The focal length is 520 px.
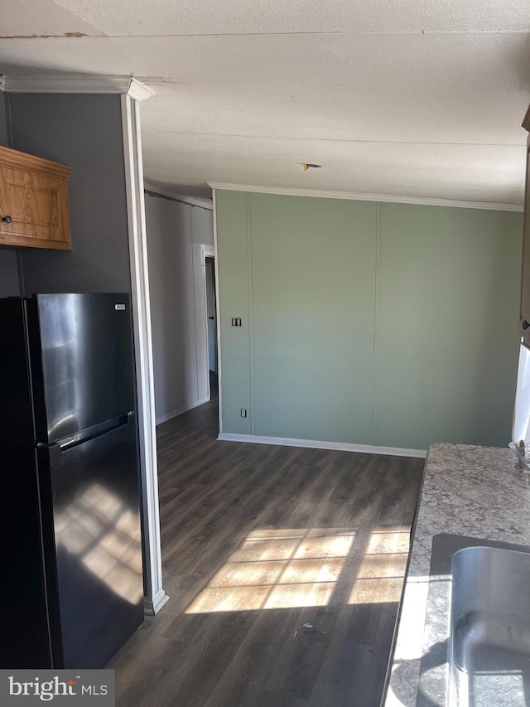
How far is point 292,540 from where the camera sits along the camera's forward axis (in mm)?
3445

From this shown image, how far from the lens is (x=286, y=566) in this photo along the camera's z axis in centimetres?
314

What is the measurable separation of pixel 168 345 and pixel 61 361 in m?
4.42

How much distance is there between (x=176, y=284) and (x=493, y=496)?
5.29 meters

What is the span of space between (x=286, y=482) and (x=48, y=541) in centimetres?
270

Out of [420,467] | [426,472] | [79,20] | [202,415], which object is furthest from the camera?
[202,415]

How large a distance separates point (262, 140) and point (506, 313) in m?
2.93

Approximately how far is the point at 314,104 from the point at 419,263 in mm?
3023

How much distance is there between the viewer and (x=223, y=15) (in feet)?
4.77

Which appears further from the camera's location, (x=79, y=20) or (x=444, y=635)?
(x=79, y=20)

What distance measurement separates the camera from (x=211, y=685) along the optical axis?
7.20 feet

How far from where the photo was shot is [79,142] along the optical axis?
2.40m

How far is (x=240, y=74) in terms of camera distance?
1.91 metres

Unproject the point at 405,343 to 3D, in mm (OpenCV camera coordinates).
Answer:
(1342, -95, 5016)

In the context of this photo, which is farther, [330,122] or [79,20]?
[330,122]

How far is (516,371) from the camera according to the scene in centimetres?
473

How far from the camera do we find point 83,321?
208 cm

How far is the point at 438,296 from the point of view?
4891 mm

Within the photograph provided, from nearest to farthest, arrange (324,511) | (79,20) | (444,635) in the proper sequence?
(444,635), (79,20), (324,511)

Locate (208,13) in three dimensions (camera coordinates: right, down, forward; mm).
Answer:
(-157, -940, 1452)

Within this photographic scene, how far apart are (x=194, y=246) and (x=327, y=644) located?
17.9 ft

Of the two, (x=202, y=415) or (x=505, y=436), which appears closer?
(x=505, y=436)

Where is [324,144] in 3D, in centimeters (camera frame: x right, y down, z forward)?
(33, -116, 291)
